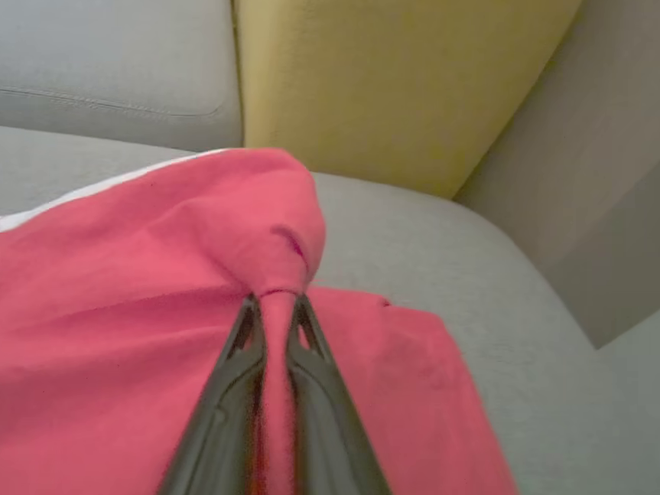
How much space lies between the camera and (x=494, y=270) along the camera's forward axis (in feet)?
1.159

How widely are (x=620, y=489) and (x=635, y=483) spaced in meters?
0.015

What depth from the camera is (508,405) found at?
0.784 ft

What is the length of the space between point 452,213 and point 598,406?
216 millimetres

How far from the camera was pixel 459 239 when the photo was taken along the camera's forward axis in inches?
14.96

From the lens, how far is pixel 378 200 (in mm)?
396

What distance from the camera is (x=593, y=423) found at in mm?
253

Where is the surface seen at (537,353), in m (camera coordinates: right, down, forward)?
(0.145, 0.076, 0.286)

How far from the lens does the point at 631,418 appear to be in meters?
0.267

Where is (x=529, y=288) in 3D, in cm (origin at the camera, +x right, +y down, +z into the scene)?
(16.9, 3.6, 35.0)

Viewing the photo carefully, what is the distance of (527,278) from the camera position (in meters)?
0.364

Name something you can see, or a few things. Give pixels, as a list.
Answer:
- garment (125,307)

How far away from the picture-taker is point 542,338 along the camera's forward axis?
0.301 meters
